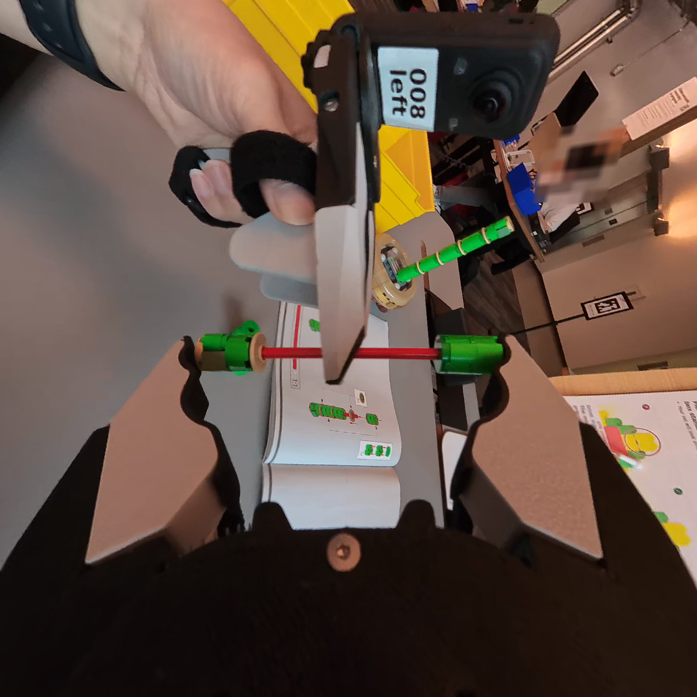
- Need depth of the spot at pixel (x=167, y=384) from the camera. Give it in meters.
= 0.09
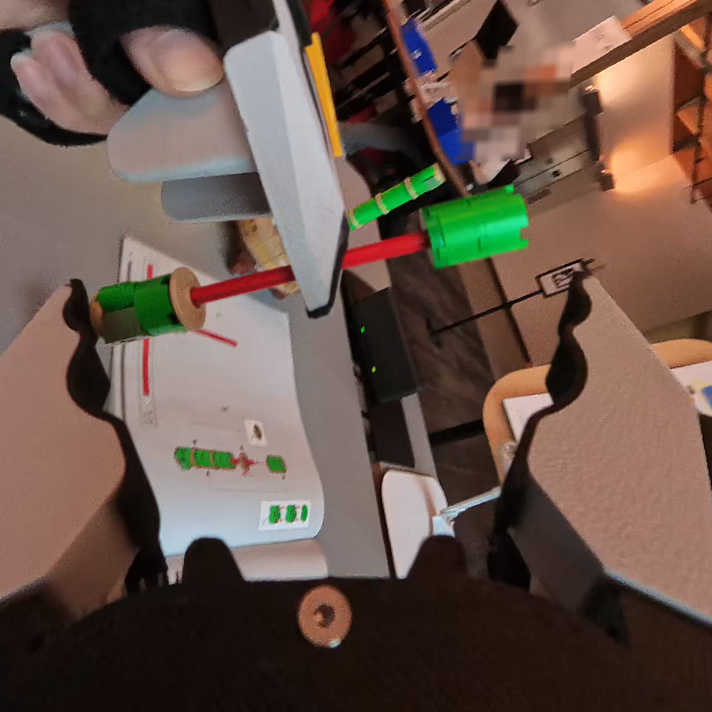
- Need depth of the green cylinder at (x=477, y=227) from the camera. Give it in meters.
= 0.10
